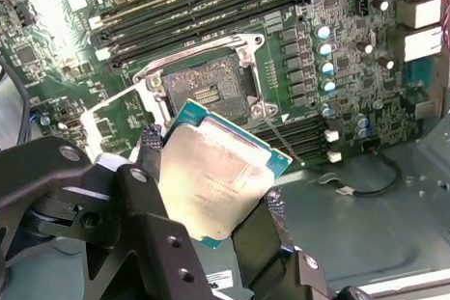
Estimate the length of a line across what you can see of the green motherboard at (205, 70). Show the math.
Actual span ~ 31.0 cm
Opposite edges: (17, 70), (430, 70)
Apparent span = 430 - 17 = 413 px
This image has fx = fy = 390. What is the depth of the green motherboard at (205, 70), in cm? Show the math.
Distance = focal length * actual span / apparent span = 390 * 31.0 / 413 = 29.3 cm
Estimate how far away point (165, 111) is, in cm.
30.6
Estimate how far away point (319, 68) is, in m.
0.29
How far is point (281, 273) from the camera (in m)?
0.12
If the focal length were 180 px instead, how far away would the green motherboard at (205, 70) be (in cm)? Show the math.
Distance = focal length * actual span / apparent span = 180 * 31.0 / 413 = 13.5 cm
